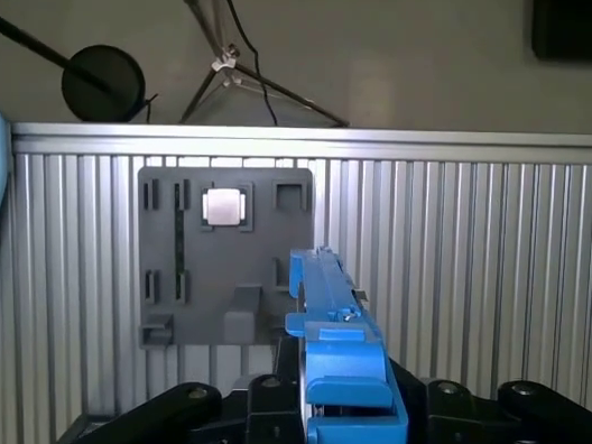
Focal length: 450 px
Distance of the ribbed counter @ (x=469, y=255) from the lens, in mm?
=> Roughly 560 millimetres.
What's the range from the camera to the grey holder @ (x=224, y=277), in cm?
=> 52.7 centimetres, roughly.
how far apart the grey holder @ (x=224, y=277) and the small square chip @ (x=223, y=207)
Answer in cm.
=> They're about 8.3 centimetres apart.
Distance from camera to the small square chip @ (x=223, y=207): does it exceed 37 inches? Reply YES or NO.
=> NO.
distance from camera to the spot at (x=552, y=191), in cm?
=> Close to 55.4 centimetres.
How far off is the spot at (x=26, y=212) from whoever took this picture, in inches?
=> I'd say 20.4 inches.
